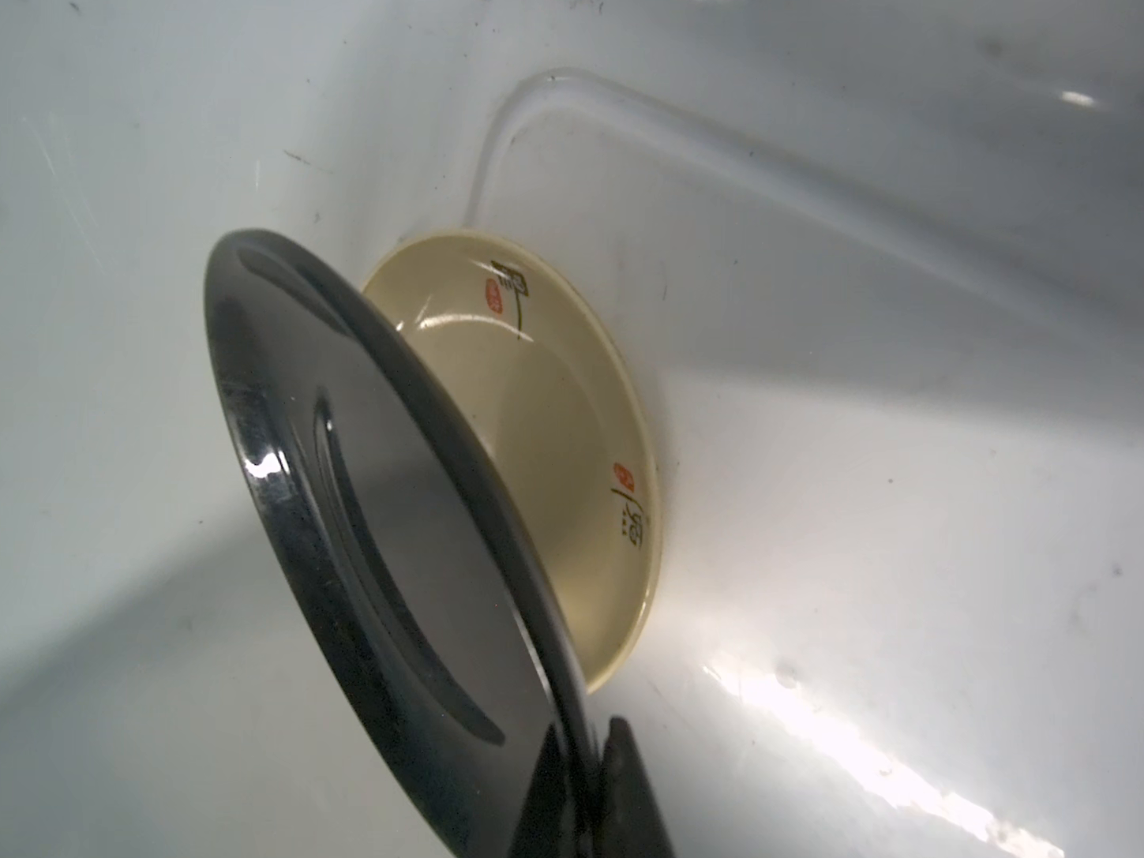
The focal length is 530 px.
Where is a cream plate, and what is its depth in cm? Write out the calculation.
Position in the image: (550, 406)
Opposite edges: (440, 233), (651, 602)
Span in pixels = sqrt((651 - 440)**2 + (602 - 233)**2) = 425 px
Actual span ~ 11.9 cm
Depth = focal length * actual span / span in pixels = 530 * 11.9 / 425 = 14.8 cm
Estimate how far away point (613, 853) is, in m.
0.066
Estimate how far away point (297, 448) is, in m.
0.147
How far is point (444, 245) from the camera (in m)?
0.160
